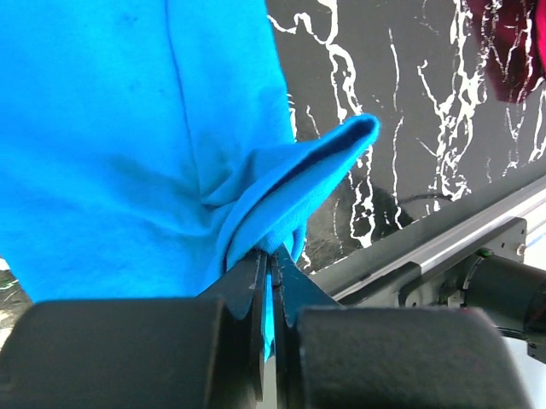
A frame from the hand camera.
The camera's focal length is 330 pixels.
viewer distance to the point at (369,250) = 27 cm.
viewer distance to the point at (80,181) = 14 cm.
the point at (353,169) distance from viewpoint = 23 cm.
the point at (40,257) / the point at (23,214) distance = 2 cm.
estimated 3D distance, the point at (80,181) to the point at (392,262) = 25 cm.
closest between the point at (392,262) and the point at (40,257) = The point at (40,257).
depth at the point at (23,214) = 13 cm.
